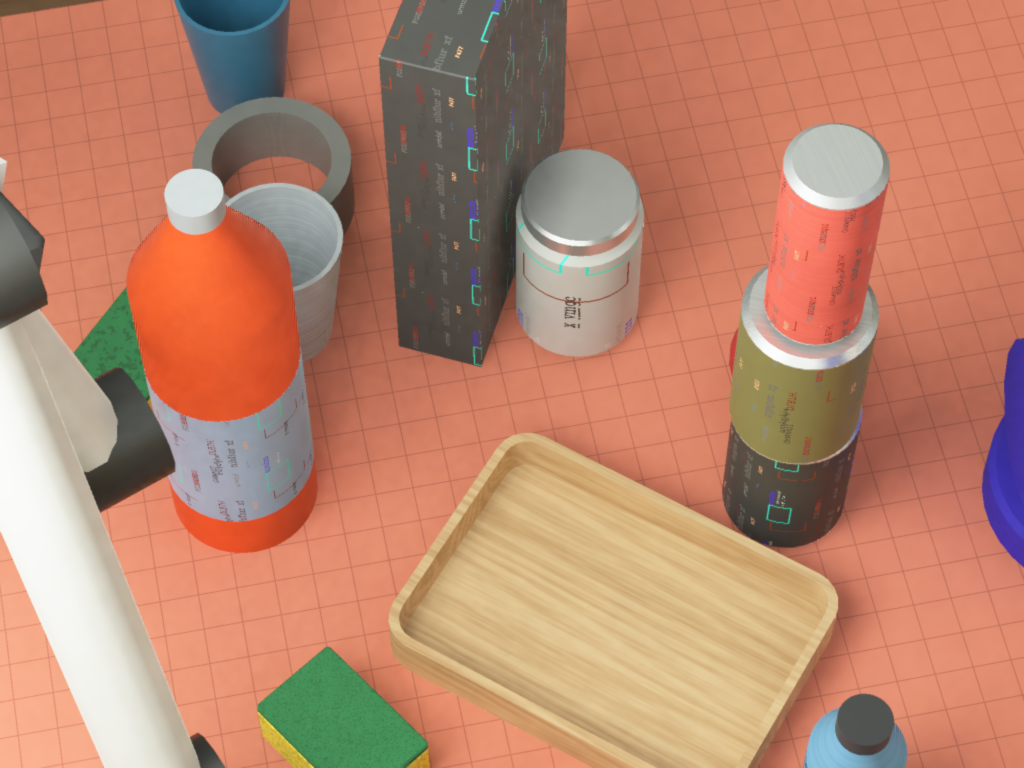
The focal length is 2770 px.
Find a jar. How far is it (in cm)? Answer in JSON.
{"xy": [578, 252], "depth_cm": 162.9}
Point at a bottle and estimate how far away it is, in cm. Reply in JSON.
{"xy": [224, 368], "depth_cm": 148.0}
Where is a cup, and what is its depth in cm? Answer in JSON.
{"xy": [239, 53], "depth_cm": 175.2}
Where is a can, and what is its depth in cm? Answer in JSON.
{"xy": [825, 232], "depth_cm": 137.9}
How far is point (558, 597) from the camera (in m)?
1.639
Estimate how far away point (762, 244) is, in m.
1.773
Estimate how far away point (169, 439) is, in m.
1.570
